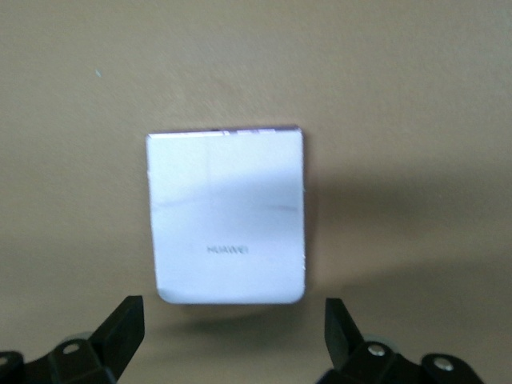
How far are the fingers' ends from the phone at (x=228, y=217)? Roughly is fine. Around 5 cm, I'd say.
